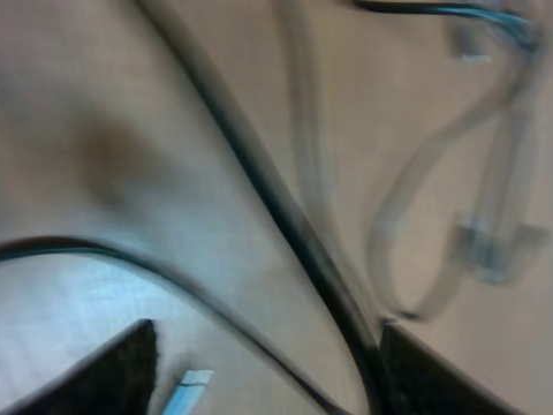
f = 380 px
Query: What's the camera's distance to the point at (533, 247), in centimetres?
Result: 48.4 centimetres.
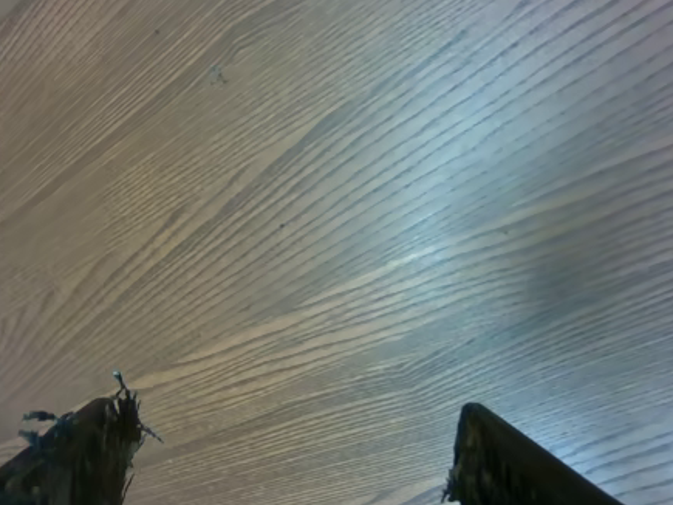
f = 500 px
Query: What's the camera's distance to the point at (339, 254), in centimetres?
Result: 39.1 centimetres.
